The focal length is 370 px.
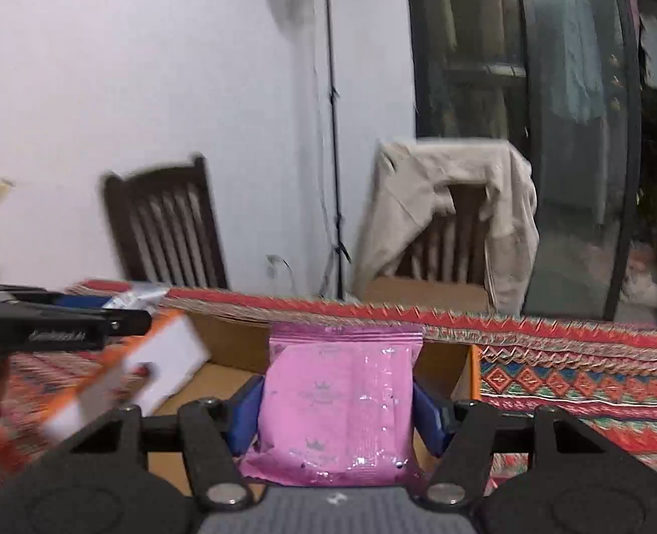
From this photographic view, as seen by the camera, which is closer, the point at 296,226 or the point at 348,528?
the point at 348,528

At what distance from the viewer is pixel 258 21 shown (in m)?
1.359

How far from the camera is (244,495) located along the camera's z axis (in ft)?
0.172

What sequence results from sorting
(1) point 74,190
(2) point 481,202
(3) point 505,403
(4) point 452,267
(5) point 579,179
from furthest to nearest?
1. (5) point 579,179
2. (4) point 452,267
3. (2) point 481,202
4. (1) point 74,190
5. (3) point 505,403

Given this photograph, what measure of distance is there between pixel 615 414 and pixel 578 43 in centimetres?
233.2

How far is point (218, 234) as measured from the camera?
1.168 m

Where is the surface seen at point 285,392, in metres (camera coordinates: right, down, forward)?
(-0.015, 0.043, 0.123)

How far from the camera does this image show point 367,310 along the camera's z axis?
0.532 m

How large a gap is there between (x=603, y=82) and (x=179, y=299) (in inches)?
97.10

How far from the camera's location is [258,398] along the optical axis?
0.118m

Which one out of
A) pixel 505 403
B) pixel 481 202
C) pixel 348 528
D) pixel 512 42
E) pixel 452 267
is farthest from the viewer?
pixel 512 42

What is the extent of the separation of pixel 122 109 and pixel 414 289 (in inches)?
38.94

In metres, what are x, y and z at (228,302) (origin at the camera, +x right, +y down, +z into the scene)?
(-0.163, 0.056, 0.591)

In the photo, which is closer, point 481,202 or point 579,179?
point 481,202

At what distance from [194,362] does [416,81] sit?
1.672 m

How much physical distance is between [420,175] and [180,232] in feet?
2.406

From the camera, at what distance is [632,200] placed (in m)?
1.423

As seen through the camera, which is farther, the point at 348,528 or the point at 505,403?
the point at 505,403

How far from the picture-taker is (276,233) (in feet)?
5.626

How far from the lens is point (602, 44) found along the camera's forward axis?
1.487 meters

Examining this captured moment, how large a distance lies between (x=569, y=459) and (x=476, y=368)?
0.237 metres

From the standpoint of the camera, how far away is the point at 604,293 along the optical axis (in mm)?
1666

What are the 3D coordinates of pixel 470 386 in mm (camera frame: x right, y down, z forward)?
(111, 92, 266)
